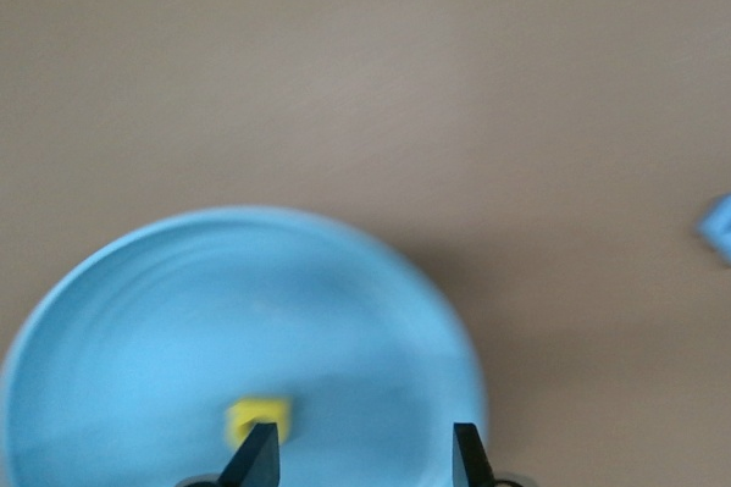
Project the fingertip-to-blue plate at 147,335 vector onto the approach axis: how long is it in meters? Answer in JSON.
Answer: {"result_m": 0.042}
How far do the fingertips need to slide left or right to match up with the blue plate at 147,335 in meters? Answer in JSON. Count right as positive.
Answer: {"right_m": -0.097}
